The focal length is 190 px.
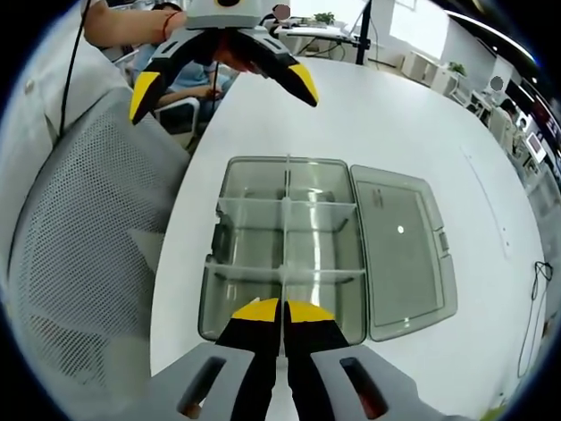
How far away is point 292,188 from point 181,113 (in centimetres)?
88.4

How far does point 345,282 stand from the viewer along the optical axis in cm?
15.1

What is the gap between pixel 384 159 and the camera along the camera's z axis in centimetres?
24.4

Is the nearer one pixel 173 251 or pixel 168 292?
pixel 168 292

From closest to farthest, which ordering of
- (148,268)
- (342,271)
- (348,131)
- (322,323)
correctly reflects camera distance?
(322,323)
(342,271)
(148,268)
(348,131)

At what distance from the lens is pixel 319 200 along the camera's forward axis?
0.670 feet

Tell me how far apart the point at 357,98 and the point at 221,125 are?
29.6 centimetres

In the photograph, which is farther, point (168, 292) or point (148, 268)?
point (148, 268)

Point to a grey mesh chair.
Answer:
(87, 248)

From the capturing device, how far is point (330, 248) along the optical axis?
177 millimetres

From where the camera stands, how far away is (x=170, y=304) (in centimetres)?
14.8

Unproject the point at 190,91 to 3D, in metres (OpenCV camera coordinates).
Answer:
(-0.441, -0.587, 0.720)

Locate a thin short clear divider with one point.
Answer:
(282, 285)

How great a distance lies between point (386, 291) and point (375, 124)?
0.290 m

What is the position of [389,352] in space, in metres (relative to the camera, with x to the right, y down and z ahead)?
(0.106, 0.136, 0.121)

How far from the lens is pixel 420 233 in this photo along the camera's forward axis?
0.526ft

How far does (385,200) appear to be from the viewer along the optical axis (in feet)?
0.577

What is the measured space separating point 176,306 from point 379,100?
0.530 m

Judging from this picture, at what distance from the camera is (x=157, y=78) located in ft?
0.316
